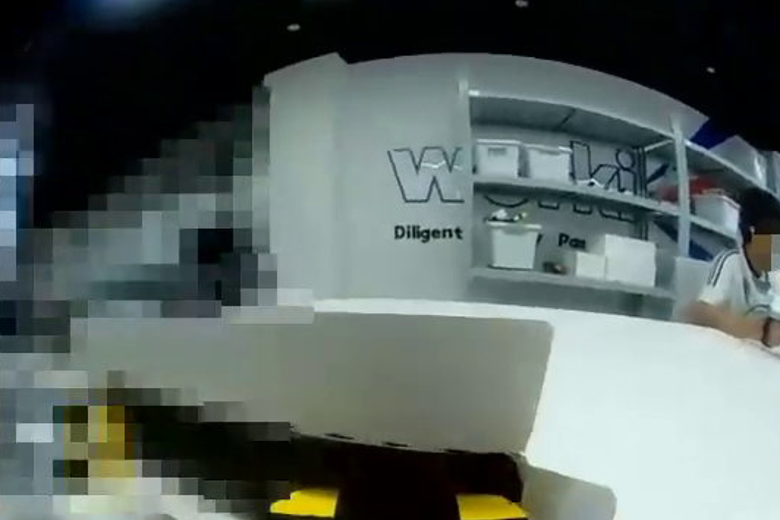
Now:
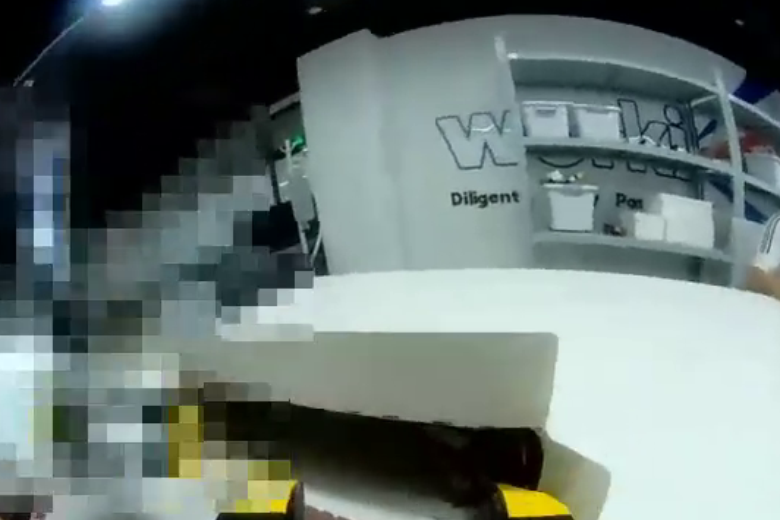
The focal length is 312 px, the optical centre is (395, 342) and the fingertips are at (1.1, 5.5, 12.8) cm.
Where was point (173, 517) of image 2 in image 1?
out of view
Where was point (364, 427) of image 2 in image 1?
[305, 451]
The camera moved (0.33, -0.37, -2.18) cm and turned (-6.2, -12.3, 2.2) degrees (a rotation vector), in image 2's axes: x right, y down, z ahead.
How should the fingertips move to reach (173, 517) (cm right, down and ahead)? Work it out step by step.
Match in image 1: out of view, so can't triangulate
Depth ≈ 19.3 cm
Right of the camera ≈ -20.0 cm
Down from the camera ≈ 15.8 cm
Offset = (right, down, depth) - fingertips = (-20.0, 15.8, 19.3) - (1.1, 5.5, 12.8) = (-21.1, 10.3, 6.5) cm
Is that point where the fingertips would close? no
